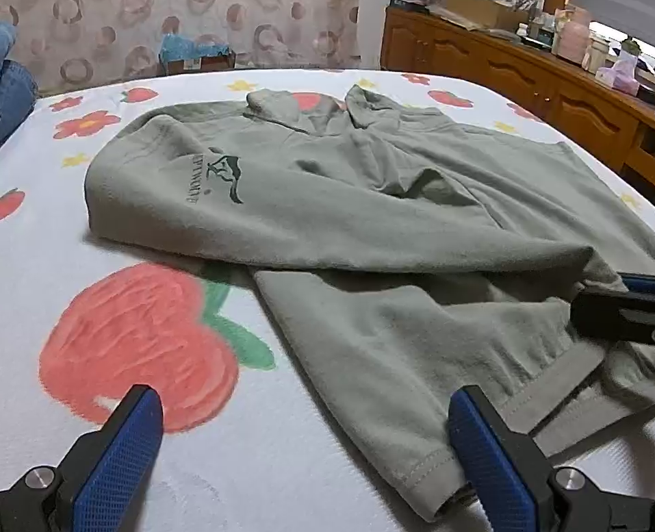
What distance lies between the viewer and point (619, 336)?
0.13 metres

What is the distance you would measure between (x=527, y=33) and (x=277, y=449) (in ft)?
6.11

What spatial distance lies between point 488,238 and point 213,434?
0.13 m

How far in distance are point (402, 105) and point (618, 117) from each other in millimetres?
1064

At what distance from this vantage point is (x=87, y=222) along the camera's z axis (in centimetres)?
17.7

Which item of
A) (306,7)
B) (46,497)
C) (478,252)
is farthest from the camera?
(306,7)

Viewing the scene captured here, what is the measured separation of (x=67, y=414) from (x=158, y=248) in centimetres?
7.9

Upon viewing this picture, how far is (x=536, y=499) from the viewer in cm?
6.5

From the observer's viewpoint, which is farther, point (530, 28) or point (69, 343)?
point (530, 28)

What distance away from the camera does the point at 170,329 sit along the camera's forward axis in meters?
0.14

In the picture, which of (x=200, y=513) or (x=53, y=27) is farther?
(x=53, y=27)

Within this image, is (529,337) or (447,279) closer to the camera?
(529,337)

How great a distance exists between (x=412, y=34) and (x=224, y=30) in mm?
873

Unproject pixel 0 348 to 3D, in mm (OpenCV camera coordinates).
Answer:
(-117, 28, 116)

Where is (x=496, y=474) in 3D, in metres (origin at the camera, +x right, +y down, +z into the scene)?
(0.038, 0.045, 0.079)

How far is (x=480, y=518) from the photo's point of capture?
9.7cm

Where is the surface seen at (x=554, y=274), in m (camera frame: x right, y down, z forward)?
(0.100, 0.003, 0.167)

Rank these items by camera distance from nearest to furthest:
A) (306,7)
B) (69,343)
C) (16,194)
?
(69,343) < (16,194) < (306,7)

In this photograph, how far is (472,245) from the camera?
162 millimetres

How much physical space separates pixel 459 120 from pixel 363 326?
275mm

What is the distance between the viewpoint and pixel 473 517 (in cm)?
9.7

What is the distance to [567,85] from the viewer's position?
44.21 inches

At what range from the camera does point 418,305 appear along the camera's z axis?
0.14 m
